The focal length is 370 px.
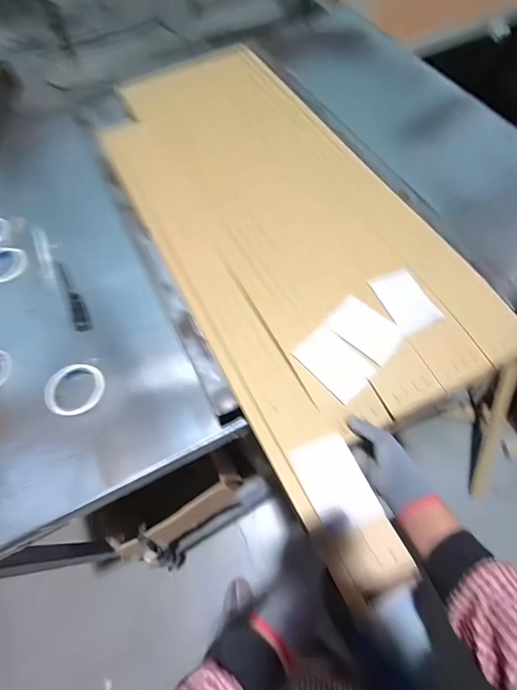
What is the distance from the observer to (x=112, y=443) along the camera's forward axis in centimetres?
61.7

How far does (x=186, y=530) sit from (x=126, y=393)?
52.4 centimetres

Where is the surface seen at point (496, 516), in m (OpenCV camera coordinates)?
(0.903, 0.651, 1.403)

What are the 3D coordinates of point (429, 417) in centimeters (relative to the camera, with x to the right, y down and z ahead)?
(69.5, 29.3, 150.3)

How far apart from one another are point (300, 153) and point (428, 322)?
44.4 centimetres

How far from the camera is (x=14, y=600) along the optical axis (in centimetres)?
120.7

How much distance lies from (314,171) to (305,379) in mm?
449

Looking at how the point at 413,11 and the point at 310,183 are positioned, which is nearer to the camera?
the point at 310,183

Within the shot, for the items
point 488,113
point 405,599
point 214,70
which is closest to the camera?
point 405,599

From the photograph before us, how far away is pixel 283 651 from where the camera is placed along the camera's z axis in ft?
1.208

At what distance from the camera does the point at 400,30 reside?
3.986 feet

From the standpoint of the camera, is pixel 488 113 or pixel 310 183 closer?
pixel 310 183

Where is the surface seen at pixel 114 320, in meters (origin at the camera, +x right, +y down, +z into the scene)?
(-0.276, -0.048, 0.709)

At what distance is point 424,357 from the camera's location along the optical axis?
1.887 feet

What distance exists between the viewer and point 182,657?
4.677ft

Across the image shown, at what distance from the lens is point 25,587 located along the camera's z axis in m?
1.230

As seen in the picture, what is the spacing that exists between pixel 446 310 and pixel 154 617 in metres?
1.574

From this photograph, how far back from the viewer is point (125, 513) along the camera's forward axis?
0.898m

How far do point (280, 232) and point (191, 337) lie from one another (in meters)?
0.266

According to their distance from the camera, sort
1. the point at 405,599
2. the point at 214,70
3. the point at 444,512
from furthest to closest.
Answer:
1. the point at 214,70
2. the point at 405,599
3. the point at 444,512

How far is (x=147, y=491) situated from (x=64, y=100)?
976 mm

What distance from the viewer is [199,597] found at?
1.539 meters

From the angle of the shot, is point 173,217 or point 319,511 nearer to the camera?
point 319,511
